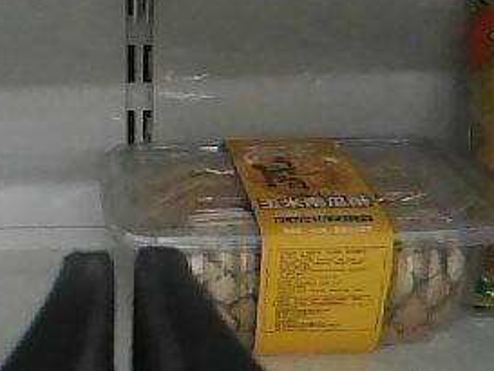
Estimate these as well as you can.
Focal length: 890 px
What's the z-distance of the yellow label near (x=326, y=230) from the camera?
Answer: Approx. 0.495 metres
For a 0.04 metres opening, is the yellow label near (x=326, y=230) narrow enough?
Answer: No
